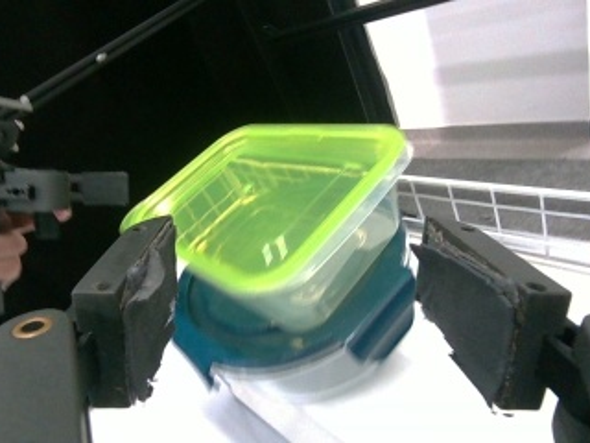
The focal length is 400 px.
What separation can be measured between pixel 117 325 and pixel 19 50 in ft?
3.96

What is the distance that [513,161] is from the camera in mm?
1575

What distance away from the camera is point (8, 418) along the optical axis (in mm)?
47

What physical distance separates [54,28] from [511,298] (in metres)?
1.27

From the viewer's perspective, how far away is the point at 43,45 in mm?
996

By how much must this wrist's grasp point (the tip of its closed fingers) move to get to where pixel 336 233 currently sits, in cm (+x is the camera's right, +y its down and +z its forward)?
(1.8, -0.1, 6.3)

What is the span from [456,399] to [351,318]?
0.889ft

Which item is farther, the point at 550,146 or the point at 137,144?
the point at 550,146

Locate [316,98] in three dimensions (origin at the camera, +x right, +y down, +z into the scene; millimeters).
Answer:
(76, -453, 1489)

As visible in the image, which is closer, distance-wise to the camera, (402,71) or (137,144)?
(137,144)

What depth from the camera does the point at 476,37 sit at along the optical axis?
1.49 metres

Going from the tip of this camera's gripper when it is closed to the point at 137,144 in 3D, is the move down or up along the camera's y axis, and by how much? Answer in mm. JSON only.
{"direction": "up", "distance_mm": 240}

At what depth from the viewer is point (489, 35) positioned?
1462 millimetres

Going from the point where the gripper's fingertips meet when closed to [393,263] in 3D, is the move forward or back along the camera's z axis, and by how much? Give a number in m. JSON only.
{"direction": "forward", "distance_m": 0.088}

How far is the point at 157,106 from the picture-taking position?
47.94 inches

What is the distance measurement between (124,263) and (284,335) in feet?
0.42

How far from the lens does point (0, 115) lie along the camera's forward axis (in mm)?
293

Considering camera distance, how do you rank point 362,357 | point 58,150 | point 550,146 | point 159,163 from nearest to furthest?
point 362,357
point 58,150
point 159,163
point 550,146

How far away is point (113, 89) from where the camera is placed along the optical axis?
1113 millimetres

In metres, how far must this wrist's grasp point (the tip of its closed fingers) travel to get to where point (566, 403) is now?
0.07

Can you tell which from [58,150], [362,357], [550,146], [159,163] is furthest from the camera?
[550,146]

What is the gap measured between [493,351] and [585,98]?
68.14 inches

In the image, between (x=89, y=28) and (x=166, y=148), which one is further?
(x=166, y=148)

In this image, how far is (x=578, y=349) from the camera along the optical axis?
0.07 meters

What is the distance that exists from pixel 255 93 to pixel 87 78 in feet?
1.91

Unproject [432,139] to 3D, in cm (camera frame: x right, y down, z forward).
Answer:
(62.5, -37.7, 189.1)

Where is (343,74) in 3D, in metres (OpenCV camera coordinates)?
(0.162, -0.494, 1.365)
